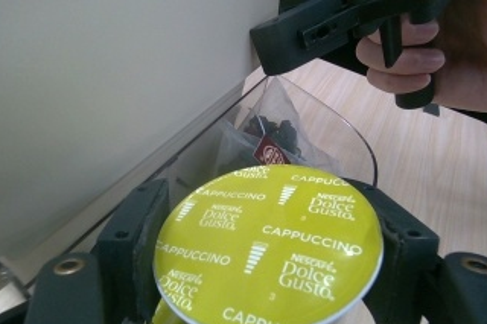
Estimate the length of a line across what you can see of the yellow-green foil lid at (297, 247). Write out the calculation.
True size ≈ 5.1 cm
Opposite edges: (153, 262), (380, 239)
Size in pixels = √((380 − 153)² + (262 − 239)²) = 228 px
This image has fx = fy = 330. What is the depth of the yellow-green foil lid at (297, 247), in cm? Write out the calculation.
Distance = focal length × true size / size in pixels = 330 × 5.1 / 228 = 7.4 cm
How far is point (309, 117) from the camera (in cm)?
19.2
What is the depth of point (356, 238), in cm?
7.3
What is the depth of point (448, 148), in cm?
37.5
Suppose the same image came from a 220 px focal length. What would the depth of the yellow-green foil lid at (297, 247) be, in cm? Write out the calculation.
Distance = focal length × true size / size in pixels = 220 × 5.1 / 228 = 4.9 cm
